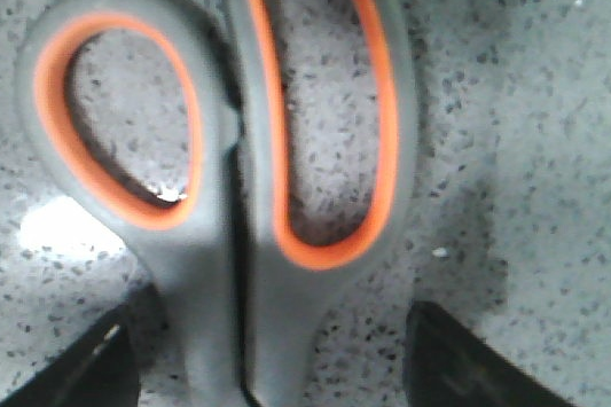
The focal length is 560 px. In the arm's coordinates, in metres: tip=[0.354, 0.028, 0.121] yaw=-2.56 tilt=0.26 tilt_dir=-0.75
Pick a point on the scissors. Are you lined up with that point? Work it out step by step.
Scissors: pixel (247, 335)
Spot straight below the gripper: (273, 345)
Error right in the picture ~ -0.006 m
Error up in the picture ~ 0.002 m
Picture right, in the arm's axes = (cos(yaw), sin(yaw)) = (cos(-2.56), sin(-2.56)) = (-0.836, -0.549)
Picture up, in the arm's axes = (-sin(yaw), cos(yaw)) = (0.549, -0.836)
Move = error right * picture right + error up * picture up = -0.006 * (-0.836, -0.549) + 0.002 * (0.549, -0.836) = (0.006, 0.002) m
New position = tip + move = (0.354, 0.028) + (0.006, 0.002) = (0.360, 0.030) m
Length of the move = sqrt(0.006**2 + 0.002**2) = 0.006 m
Lined up (within 0.02 m)? 0.006 < 0.02, so yes
